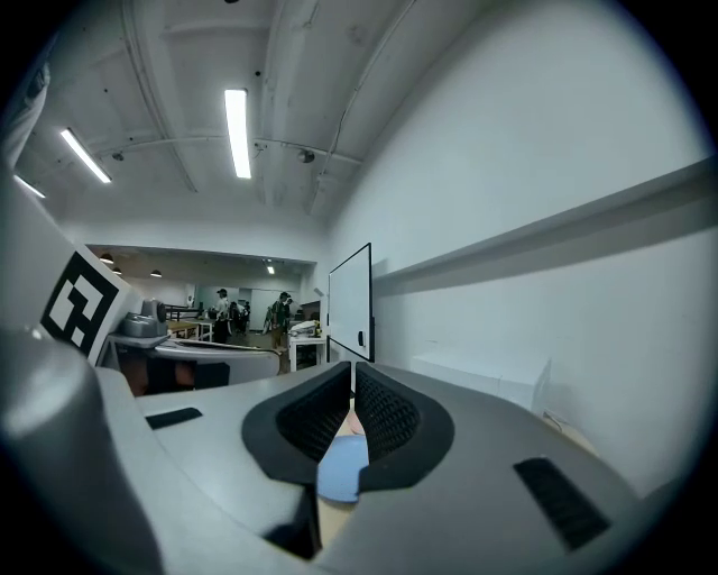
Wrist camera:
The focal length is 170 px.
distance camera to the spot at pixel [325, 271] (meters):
3.143
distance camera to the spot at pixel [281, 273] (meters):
5.056
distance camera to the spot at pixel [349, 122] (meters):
1.413
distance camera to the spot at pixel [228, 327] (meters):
4.180
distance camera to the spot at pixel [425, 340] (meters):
1.077
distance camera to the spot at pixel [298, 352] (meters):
3.201
